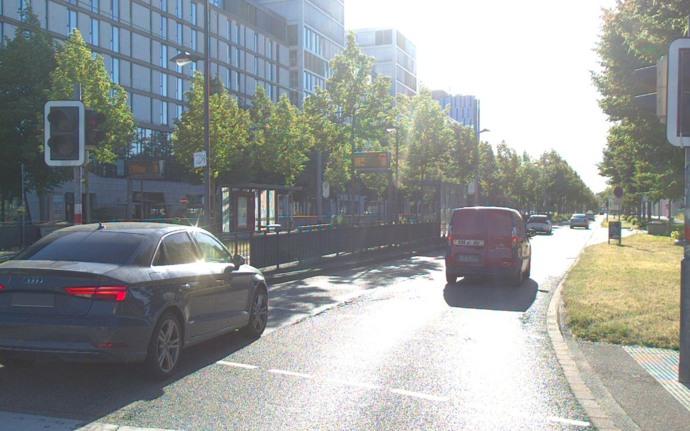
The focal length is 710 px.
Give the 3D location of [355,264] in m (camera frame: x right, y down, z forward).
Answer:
(0.31, 1.38, 21.02)

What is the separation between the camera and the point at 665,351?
867 cm

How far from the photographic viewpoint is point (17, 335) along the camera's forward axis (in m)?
5.31

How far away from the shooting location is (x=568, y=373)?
7.42 meters

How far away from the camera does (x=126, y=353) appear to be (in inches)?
229

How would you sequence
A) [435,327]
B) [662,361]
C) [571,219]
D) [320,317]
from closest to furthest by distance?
1. [662,361]
2. [435,327]
3. [320,317]
4. [571,219]

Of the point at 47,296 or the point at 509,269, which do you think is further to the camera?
the point at 509,269

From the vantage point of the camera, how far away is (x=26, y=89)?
40.7 m

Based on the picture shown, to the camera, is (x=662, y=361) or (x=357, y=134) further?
(x=357, y=134)

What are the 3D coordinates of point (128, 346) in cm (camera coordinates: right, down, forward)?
(-178, 103, 583)

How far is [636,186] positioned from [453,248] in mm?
47218

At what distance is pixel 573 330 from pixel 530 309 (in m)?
2.53

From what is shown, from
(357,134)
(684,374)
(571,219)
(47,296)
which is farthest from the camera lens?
(571,219)

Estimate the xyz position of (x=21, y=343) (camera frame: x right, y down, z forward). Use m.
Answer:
(-2.47, 0.93, 5.38)

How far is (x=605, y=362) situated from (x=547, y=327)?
2.46 meters

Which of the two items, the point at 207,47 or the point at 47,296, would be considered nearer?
the point at 47,296

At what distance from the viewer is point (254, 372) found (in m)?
6.99

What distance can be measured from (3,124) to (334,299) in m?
32.9

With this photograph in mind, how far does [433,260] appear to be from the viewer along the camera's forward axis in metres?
24.9

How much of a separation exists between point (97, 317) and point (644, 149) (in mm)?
30646

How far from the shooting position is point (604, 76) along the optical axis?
29271 millimetres

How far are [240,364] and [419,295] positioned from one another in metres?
7.43

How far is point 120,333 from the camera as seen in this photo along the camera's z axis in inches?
224
